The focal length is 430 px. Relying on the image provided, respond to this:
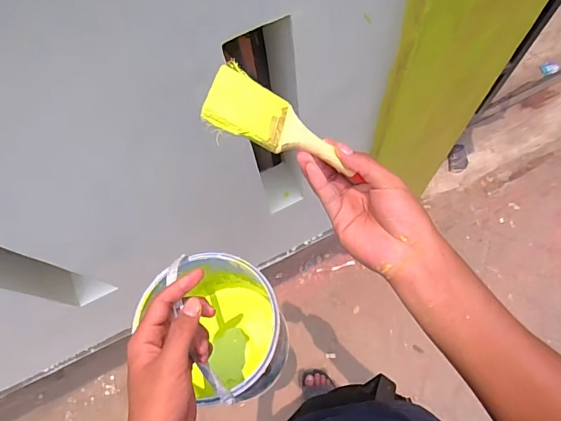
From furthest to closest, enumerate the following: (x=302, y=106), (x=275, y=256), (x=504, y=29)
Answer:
1. (x=275, y=256)
2. (x=302, y=106)
3. (x=504, y=29)

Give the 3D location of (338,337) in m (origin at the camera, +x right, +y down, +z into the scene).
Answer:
(0.195, 0.430, 1.471)

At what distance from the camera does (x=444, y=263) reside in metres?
0.37

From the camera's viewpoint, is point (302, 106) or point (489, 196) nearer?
point (302, 106)

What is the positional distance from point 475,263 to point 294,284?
634 millimetres

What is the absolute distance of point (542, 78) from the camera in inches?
65.26

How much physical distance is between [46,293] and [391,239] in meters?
0.82

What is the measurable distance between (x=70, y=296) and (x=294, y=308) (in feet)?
2.42

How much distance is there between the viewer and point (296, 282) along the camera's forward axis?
152.9 centimetres

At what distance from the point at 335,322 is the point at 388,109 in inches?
35.60

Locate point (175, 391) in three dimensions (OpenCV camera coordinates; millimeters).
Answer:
(-84, 145, 349)

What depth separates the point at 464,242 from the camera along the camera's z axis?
4.940 feet

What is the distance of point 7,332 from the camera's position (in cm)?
183.6

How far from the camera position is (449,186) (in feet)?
5.14

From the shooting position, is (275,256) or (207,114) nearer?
(207,114)

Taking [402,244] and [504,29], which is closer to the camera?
[402,244]

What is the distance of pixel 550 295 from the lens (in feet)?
4.63

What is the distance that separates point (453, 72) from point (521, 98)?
3.539ft

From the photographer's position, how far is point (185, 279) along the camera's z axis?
414 mm

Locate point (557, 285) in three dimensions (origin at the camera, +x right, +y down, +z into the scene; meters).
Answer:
(0.899, 0.245, 1.407)

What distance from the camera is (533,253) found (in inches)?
55.98

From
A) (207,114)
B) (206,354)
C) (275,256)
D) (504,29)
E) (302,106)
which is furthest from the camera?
(275,256)

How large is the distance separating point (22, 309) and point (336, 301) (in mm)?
1375
